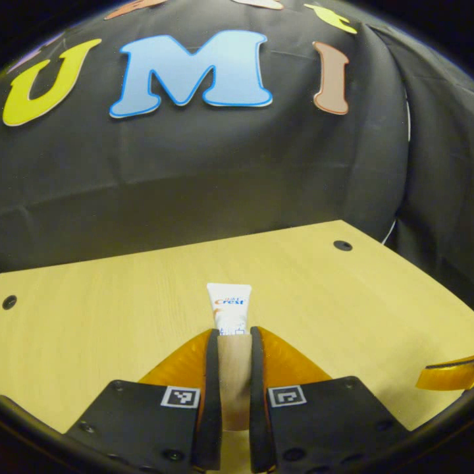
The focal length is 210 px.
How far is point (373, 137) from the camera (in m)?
0.555
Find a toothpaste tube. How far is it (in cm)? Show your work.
Position in the image: (229, 306)
Endpoints: (212, 309), (248, 310)
Span in pixels = sqrt((248 - 212)**2 + (310 - 309)**2) = 36 px
Real span ~ 2.8 cm
Distance from the camera = focal length * real span / span in pixels = 210 * 2.8 / 36 = 16.3 cm
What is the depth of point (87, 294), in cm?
38.3
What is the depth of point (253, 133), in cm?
48.0
